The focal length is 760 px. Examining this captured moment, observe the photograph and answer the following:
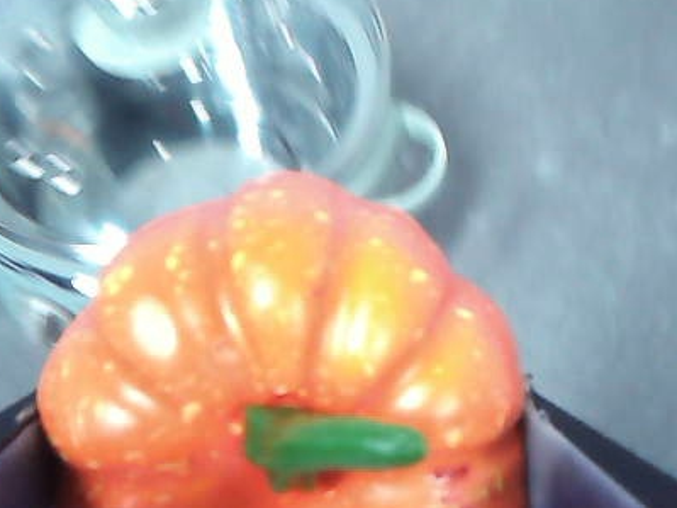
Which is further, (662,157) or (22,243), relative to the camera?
(662,157)

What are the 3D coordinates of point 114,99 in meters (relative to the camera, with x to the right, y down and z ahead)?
(-0.148, -0.102, 0.497)

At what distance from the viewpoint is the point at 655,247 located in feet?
1.612

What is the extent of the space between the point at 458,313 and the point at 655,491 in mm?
37

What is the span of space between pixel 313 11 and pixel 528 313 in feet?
0.721

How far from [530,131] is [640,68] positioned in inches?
4.08

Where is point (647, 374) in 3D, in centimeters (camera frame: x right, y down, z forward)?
(17.2, 6.8, 44.3)

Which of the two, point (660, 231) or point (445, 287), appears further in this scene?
point (660, 231)

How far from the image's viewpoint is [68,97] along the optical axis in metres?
0.479

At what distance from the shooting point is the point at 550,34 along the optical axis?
23.85 inches

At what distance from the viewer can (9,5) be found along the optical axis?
434mm

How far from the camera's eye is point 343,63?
43.5cm

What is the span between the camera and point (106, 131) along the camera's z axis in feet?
1.654

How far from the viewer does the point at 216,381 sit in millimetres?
111

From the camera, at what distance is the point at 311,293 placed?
112 mm

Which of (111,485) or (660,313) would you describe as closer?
(111,485)

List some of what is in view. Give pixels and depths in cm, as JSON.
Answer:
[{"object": "green stem", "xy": [333, 444], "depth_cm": 10.7}, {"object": "pot", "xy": [173, 107], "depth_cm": 51.3}, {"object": "pumpkin", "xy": [282, 439], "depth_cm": 10.7}]

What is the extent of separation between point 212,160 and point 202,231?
16.44 inches
